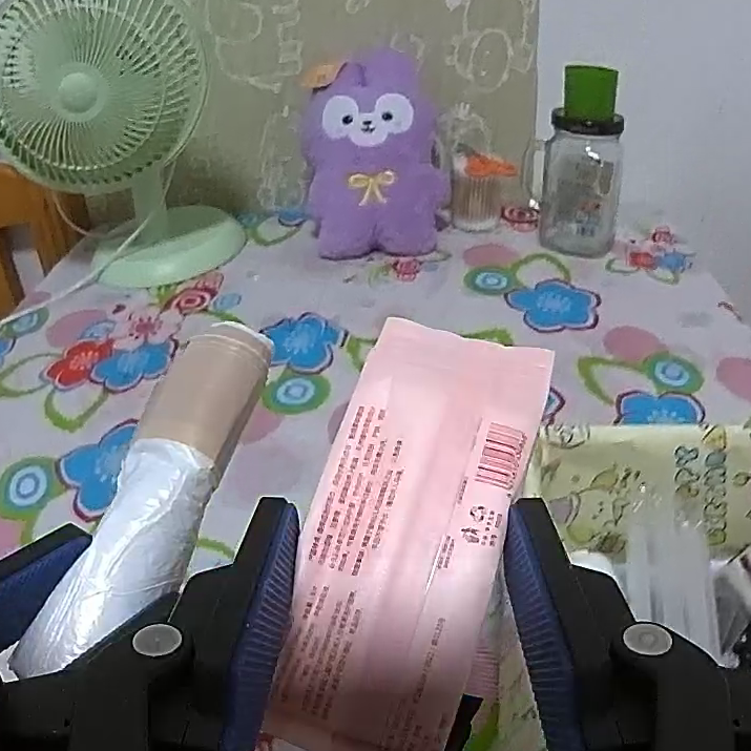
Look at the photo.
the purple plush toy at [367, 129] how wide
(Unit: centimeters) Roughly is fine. 13 centimeters.
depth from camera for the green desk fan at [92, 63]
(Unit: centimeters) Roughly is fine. 45 centimeters.
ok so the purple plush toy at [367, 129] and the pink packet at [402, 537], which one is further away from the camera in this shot The purple plush toy.
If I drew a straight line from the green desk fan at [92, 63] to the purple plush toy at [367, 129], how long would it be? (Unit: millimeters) 276 millimeters.
